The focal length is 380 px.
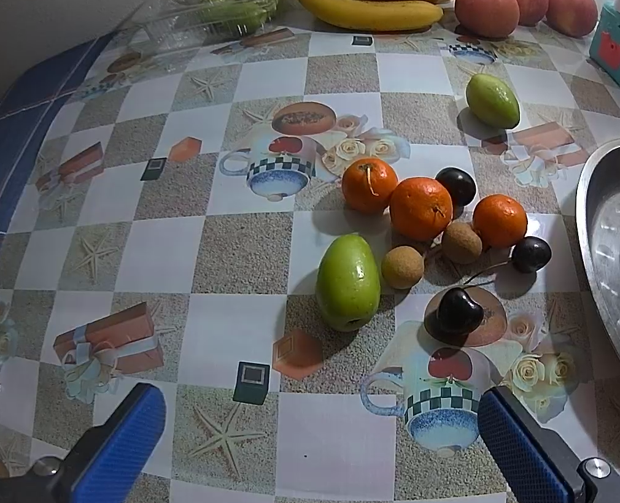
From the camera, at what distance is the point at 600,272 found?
21.1 centimetres

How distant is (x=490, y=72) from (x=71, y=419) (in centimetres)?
46.9

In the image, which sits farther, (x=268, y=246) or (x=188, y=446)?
(x=268, y=246)

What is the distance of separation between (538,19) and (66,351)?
609mm

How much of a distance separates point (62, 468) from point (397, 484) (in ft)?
0.573

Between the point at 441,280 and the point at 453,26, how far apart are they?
324 millimetres

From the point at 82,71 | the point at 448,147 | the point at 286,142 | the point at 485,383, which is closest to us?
the point at 485,383

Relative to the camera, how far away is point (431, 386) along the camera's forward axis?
19.8cm

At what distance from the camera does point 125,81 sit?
15.06 inches

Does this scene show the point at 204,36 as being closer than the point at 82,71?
Yes

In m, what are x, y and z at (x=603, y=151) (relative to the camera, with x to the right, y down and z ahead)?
(0.225, -0.082, 0.220)

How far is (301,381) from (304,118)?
21.3 cm

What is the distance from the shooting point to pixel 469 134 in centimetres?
27.9

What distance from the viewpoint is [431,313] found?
220 mm

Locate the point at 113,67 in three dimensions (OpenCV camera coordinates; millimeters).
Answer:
(-262, -251, 413)

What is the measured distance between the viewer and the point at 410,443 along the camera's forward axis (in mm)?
185

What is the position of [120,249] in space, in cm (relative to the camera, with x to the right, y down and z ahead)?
(-15.1, -0.3, 27.3)

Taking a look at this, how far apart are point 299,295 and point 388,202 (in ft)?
0.271

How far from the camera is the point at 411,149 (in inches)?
10.92

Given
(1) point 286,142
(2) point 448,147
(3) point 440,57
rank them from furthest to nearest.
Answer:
(3) point 440,57 > (1) point 286,142 > (2) point 448,147

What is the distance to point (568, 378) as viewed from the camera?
7.29 inches

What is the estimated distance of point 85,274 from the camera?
268 mm
